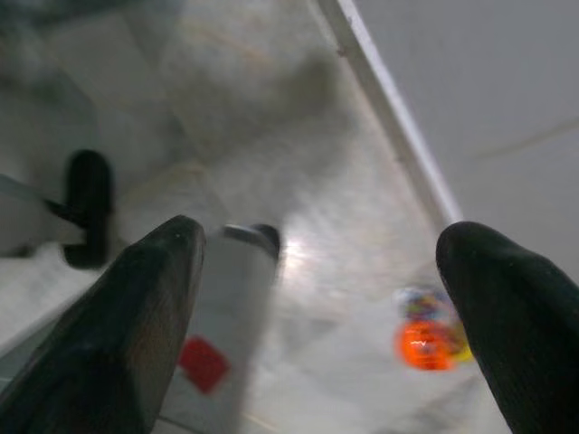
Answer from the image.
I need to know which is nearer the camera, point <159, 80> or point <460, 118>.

point <460, 118>

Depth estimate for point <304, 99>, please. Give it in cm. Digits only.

61.4

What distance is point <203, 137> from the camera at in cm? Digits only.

61.8

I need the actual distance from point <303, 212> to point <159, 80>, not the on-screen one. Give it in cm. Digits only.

32.5

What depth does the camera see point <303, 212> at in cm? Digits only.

62.9

